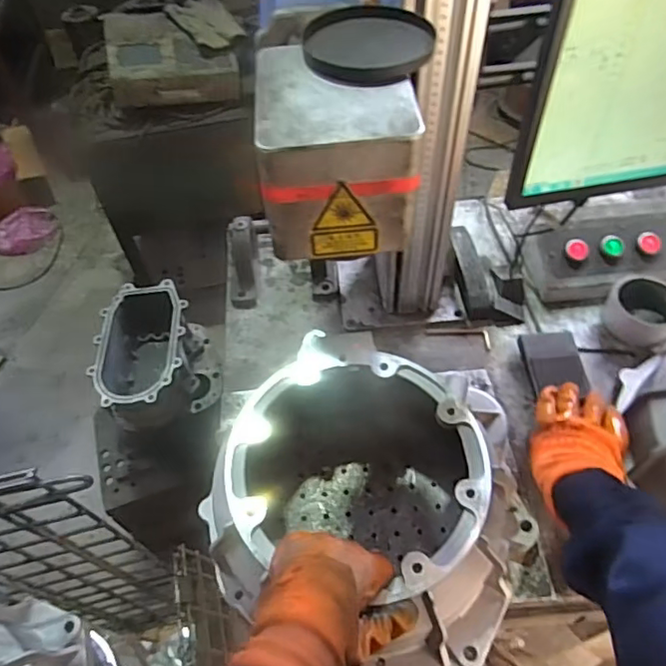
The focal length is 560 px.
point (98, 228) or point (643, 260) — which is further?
point (98, 228)

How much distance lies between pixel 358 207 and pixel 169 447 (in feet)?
3.038

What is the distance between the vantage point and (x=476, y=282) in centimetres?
77.2

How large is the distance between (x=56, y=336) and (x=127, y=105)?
0.800 meters

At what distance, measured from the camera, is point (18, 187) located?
2.038 metres

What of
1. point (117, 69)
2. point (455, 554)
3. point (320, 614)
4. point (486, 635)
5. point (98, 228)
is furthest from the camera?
point (98, 228)

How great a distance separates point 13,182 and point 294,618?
211.7cm

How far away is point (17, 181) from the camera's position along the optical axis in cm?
201.8

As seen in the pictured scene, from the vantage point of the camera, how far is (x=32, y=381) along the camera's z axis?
1671mm

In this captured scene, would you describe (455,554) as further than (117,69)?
No

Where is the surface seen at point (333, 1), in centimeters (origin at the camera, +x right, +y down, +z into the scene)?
(0.0, -27.4, 45.1)

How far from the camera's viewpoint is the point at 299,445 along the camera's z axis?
68.0 cm

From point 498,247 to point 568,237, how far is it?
10.6 centimetres

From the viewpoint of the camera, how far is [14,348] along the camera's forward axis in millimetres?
1749

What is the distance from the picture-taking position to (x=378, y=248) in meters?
0.384

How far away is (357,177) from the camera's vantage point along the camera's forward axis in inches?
13.19

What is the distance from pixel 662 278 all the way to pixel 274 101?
0.672 m

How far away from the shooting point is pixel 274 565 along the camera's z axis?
473 mm

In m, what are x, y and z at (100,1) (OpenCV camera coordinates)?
(-1.005, -1.433, 2.317)

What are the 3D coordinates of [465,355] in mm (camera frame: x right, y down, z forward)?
(177, 30, 756)

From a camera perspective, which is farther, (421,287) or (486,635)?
(421,287)

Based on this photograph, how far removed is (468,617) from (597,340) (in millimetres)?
410

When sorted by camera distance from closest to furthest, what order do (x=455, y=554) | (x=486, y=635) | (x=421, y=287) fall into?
(x=455, y=554), (x=486, y=635), (x=421, y=287)
